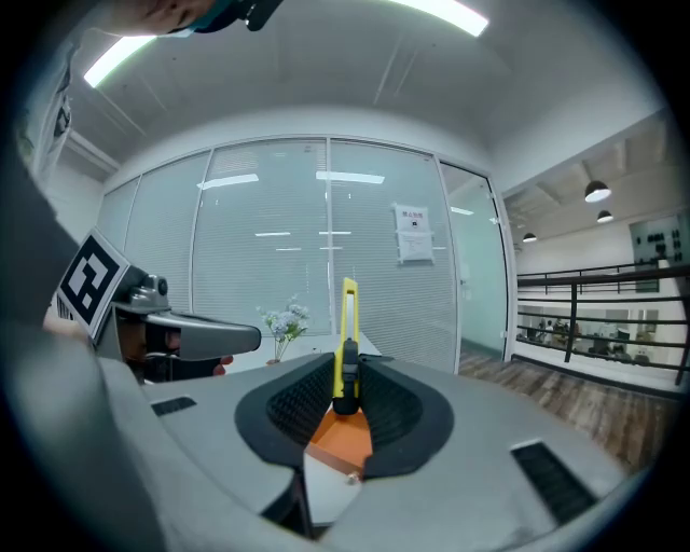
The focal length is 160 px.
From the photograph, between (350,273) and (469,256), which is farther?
(469,256)

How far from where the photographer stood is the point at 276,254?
3.647 feet

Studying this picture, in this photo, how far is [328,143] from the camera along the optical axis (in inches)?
47.99

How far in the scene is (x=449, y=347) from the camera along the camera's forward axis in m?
1.269

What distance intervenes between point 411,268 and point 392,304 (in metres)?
0.325

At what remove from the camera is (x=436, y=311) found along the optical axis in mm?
1266

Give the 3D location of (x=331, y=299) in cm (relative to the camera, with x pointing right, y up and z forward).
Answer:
(-9.4, -18.2, 113.6)

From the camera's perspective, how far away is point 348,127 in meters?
1.275

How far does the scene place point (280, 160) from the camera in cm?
116.2

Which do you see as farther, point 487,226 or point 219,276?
point 487,226

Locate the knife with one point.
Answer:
[347,323]

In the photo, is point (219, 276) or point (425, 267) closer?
point (219, 276)

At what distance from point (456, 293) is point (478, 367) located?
117.7 cm

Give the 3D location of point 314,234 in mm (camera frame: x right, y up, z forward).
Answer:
(-224, 286, 1158)

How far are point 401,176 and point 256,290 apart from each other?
1548 mm

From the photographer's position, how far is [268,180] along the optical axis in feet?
3.732

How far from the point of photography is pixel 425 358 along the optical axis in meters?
1.230

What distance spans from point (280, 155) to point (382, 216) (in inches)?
40.04
